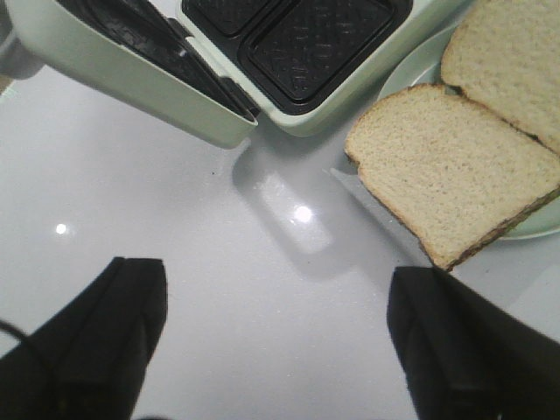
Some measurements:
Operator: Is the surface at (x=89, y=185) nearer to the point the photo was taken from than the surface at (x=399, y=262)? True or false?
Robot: False
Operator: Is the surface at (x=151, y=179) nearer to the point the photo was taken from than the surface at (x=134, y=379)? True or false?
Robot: False
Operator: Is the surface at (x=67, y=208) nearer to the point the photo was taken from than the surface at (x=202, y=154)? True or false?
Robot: False
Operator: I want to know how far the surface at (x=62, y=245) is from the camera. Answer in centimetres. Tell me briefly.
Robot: 52.2 cm from the camera.
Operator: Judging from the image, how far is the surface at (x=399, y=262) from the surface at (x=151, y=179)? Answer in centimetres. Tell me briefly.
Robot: It's about 29.4 cm.
